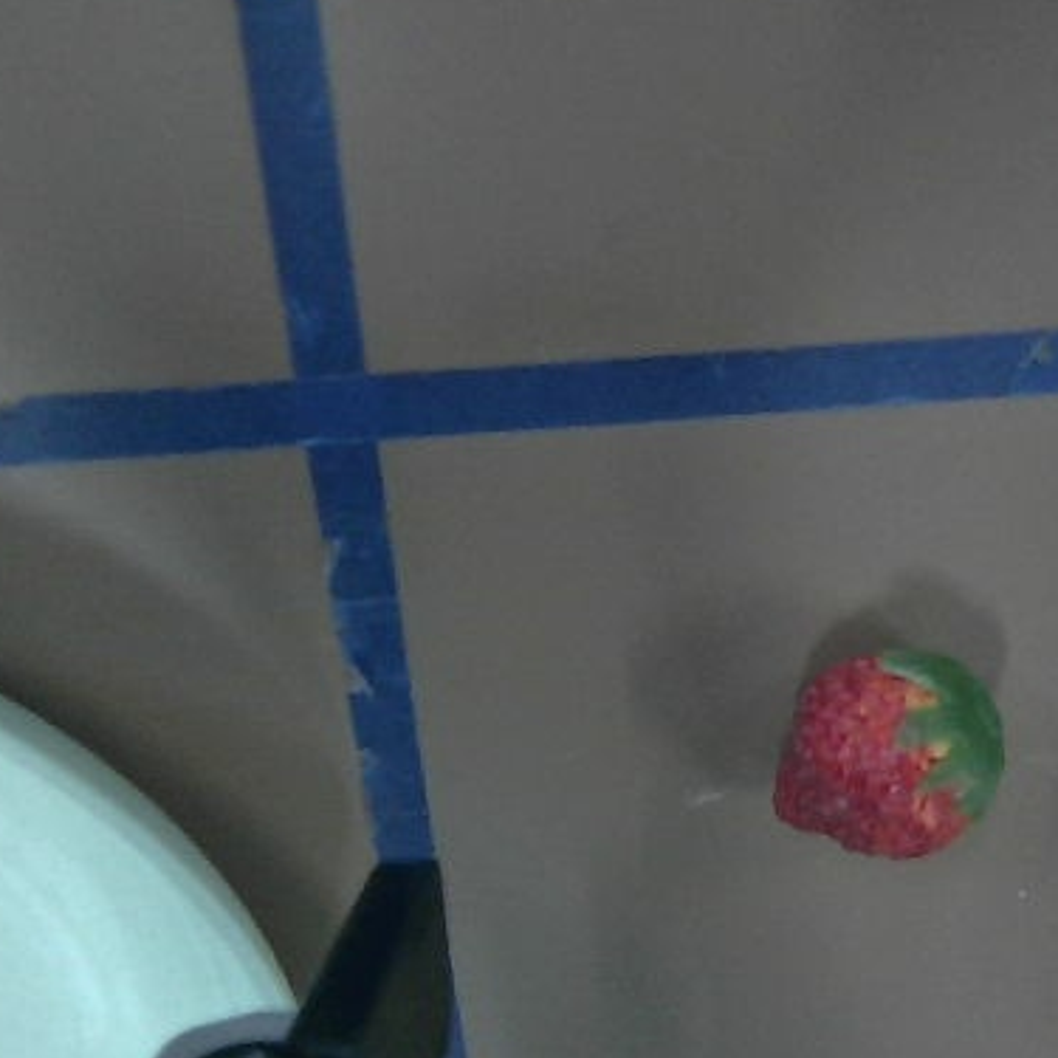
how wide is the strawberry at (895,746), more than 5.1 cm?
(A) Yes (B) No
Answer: (B) No
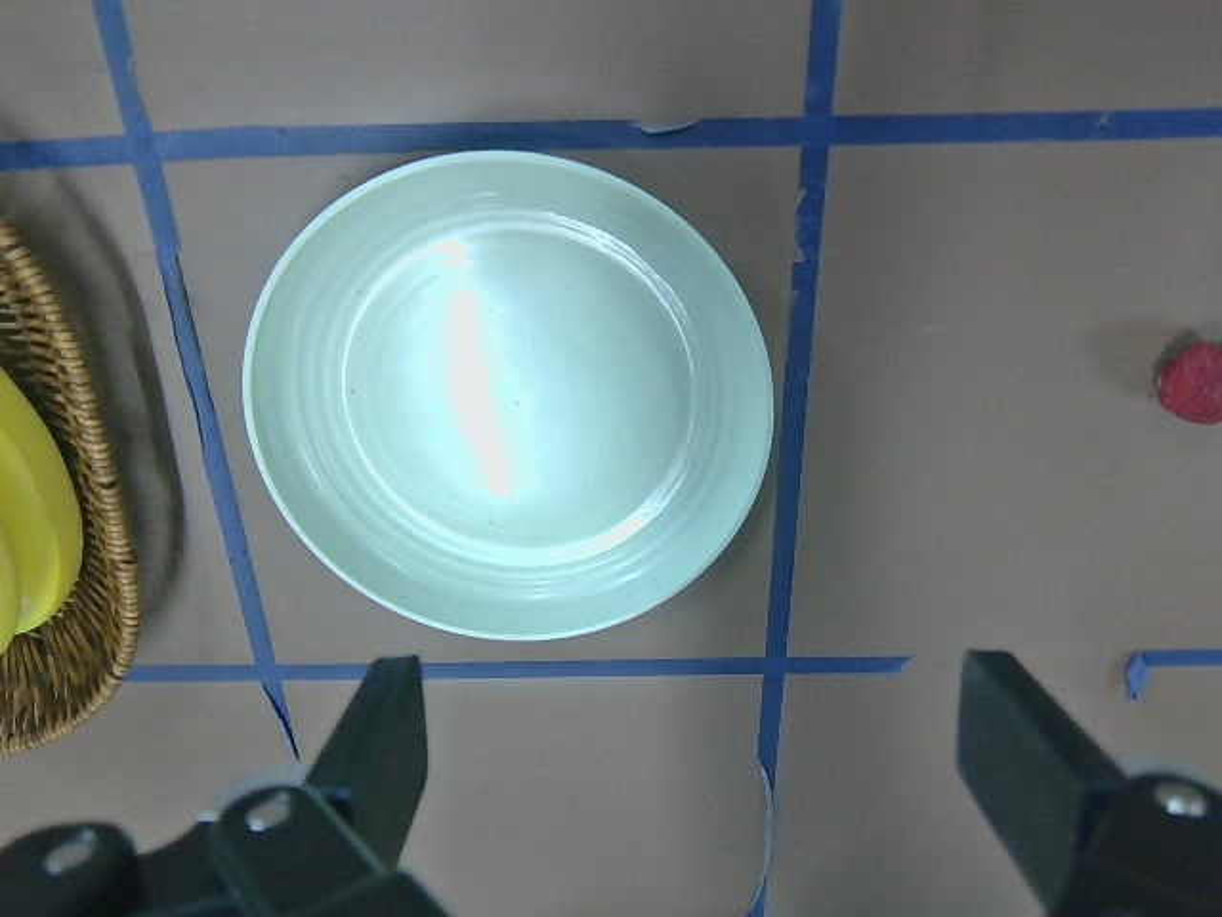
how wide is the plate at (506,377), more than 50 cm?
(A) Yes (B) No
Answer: (B) No
